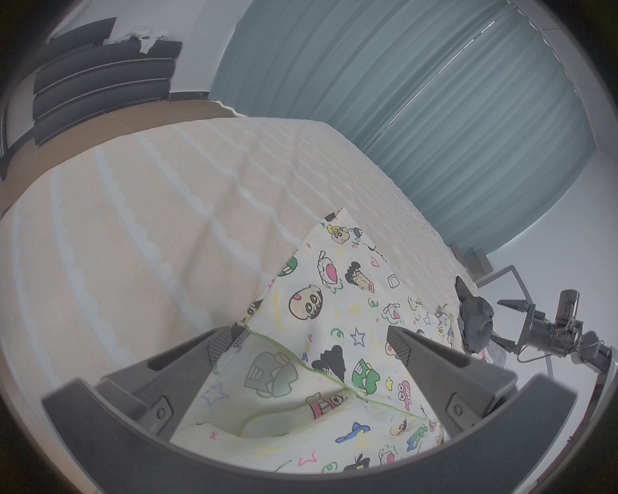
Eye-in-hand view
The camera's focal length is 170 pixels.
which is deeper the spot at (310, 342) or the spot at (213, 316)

The spot at (310, 342) sits farther back.

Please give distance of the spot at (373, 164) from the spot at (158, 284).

Approximately 118.4 cm.

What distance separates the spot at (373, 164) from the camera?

Looks like 98.5 cm.

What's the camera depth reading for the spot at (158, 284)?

The depth is 11.5 cm.

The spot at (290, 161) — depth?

Close to 36.8 cm.

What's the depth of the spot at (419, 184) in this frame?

I'd say 118.4 cm.

